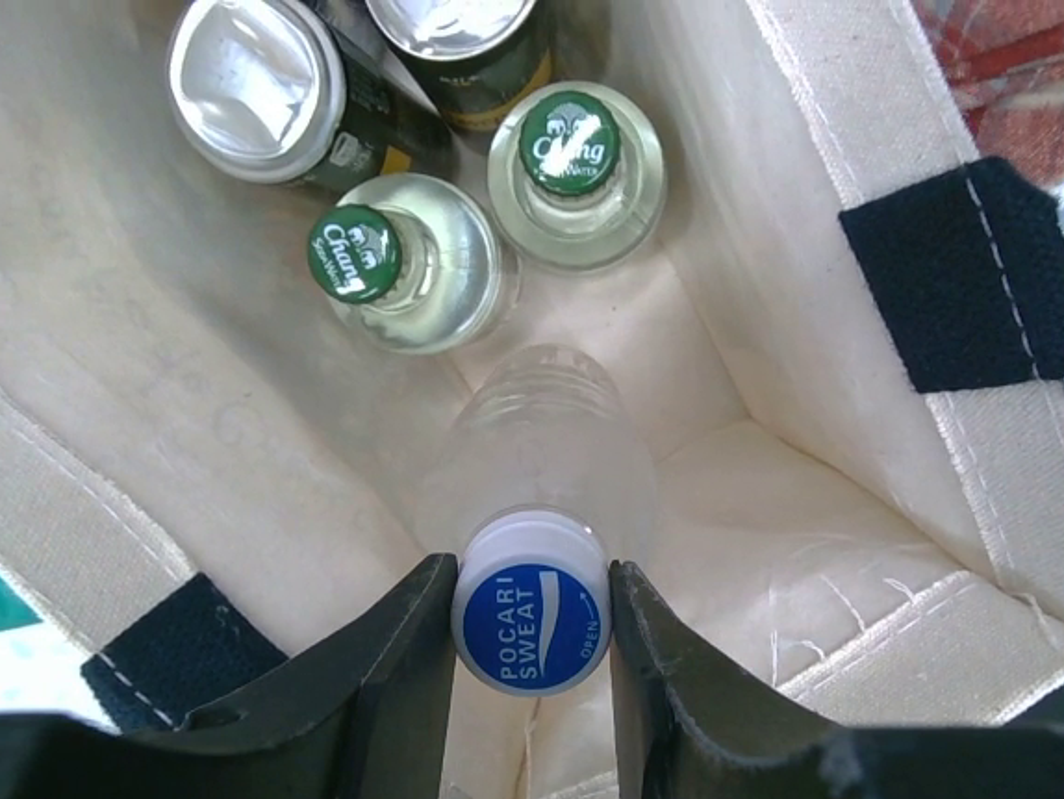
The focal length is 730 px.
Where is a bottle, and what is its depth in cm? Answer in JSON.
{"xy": [410, 264], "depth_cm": 21.0}
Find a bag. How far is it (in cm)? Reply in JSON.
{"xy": [885, 536], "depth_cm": 17.2}
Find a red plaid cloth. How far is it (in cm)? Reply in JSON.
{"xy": [1050, 75], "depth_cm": 31.9}
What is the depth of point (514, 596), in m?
0.13
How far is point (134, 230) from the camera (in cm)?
21.7
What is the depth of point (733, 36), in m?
0.14
